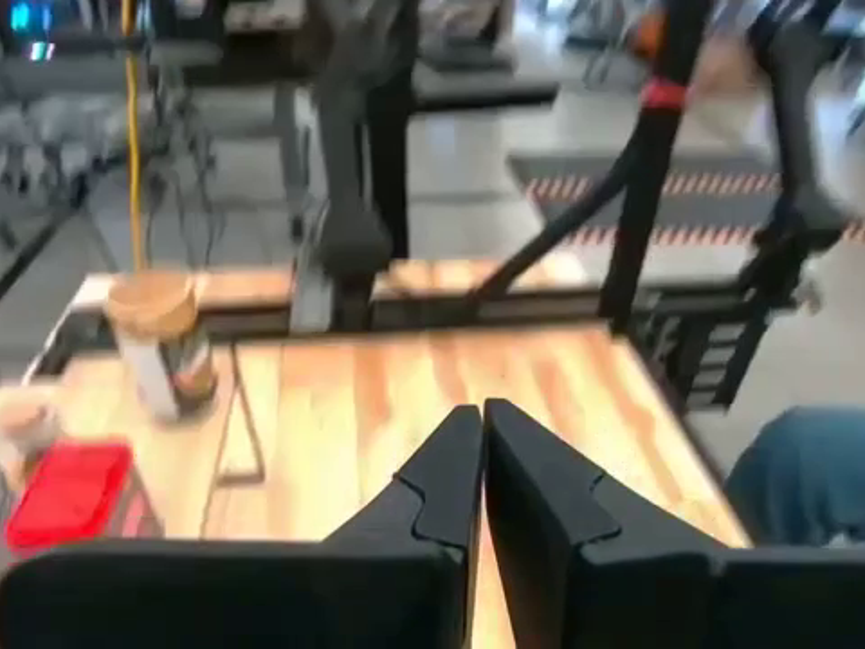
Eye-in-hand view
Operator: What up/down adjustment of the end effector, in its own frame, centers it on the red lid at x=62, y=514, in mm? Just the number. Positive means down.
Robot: 133
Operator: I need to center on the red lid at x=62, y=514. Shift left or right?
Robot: left
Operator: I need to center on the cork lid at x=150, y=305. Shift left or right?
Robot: left
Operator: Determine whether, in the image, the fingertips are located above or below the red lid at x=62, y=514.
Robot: above
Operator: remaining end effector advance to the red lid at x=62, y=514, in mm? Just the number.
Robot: 147
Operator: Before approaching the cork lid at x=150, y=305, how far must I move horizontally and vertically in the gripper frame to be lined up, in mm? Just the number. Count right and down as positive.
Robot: [-208, 68]
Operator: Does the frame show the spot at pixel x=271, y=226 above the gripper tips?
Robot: yes
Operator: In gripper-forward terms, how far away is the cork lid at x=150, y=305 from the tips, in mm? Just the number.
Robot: 295
